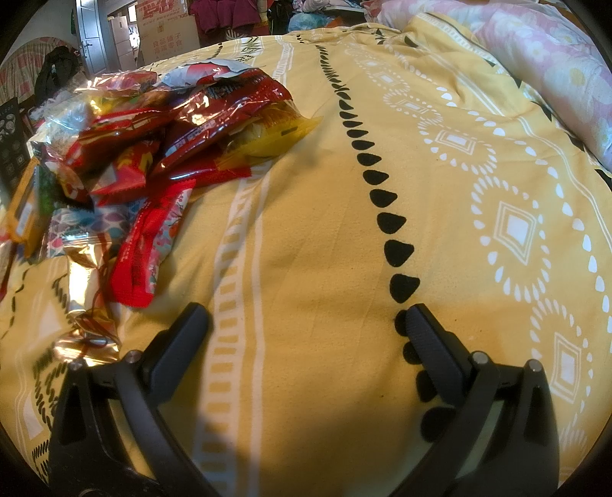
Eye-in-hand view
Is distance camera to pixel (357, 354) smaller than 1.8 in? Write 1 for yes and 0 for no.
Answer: 0
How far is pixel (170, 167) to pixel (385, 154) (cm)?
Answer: Around 14.8 cm, point to point.
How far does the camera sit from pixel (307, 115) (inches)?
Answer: Depth: 7.9 in.
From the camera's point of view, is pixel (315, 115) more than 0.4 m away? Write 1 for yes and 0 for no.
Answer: 0
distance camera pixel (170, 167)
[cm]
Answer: 12.2 cm or so.
